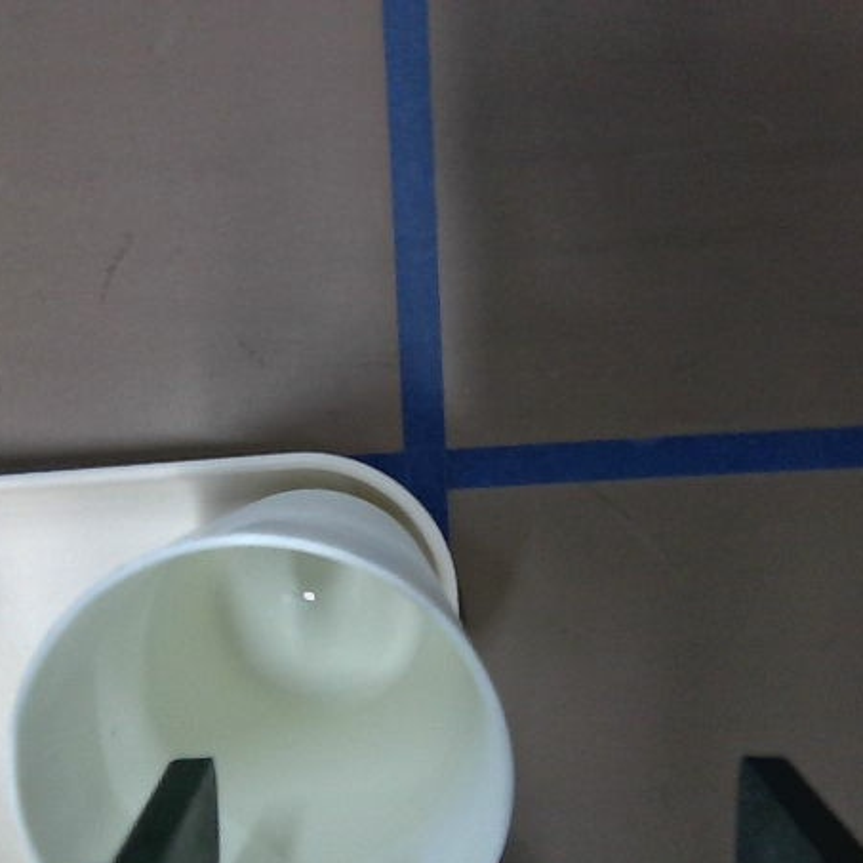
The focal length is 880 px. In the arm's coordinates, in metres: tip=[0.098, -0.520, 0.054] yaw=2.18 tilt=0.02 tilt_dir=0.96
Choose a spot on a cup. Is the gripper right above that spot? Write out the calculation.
Cup: pixel (288, 646)
Spot straight below the gripper: (486, 777)
Gap right in the image ≈ -0.044 m
Gap up in the image ≈ 0.005 m
Image right, in the arm's axes = (cos(yaw), sin(yaw)) = (cos(2.18), sin(2.18)) = (-0.572, 0.820)
Image up, in the arm's axes = (-sin(yaw), cos(yaw)) = (-0.820, -0.572)
Move = gap right × image right + gap up × image up = -0.044 × (-0.572, 0.820) + 0.005 × (-0.820, -0.572) = (0.021, -0.039) m
Goal = tip + move = (0.098, -0.520) + (0.021, -0.039) = (0.119, -0.559) m
Distance to move = √(0.021² + (-0.039)²) = 0.044 m
Lined up (within 0.02 m)? 0.044 ≥ 0.02, so no
